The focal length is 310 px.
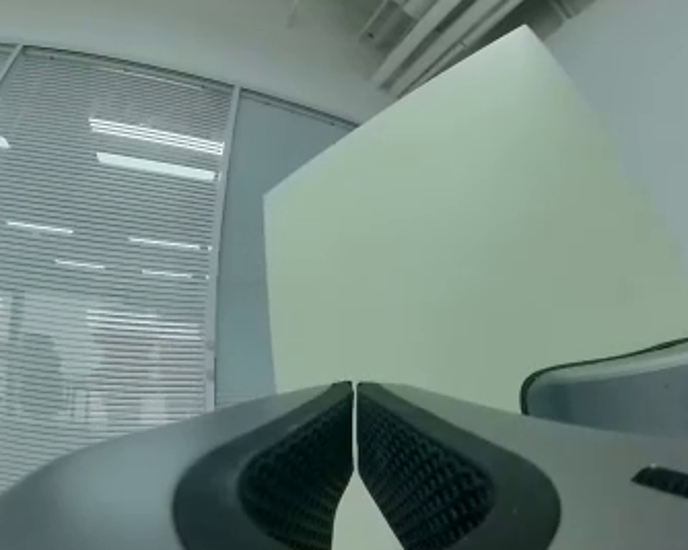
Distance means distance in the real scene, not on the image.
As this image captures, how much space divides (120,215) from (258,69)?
3.567 ft

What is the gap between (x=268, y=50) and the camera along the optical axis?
1.53m

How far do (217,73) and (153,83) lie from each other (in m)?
0.33

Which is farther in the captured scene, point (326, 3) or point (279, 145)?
point (326, 3)

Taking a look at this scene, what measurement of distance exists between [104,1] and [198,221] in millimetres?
1430

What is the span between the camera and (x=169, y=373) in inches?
39.90

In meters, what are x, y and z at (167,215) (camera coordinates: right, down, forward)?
(-0.700, -0.224, 1.126)

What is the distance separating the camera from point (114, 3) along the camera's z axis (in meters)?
1.08

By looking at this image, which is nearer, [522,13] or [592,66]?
[592,66]

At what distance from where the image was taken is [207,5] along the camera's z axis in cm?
137.3

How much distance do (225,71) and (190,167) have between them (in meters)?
0.63

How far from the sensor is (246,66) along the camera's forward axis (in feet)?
4.70

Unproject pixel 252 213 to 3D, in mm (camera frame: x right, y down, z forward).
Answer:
(-403, -266, 1311)

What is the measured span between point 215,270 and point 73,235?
1.813 ft

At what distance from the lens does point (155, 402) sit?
965mm

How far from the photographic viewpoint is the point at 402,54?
5.667ft

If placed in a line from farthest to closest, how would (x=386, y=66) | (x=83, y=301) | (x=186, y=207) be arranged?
(x=386, y=66)
(x=186, y=207)
(x=83, y=301)

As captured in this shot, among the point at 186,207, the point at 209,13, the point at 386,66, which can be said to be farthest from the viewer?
the point at 386,66

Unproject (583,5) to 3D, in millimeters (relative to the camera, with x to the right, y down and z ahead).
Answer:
(1438, -1571, 1137)

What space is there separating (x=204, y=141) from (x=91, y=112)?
527 mm

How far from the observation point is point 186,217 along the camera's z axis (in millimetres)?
1163

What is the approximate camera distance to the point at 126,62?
1103mm
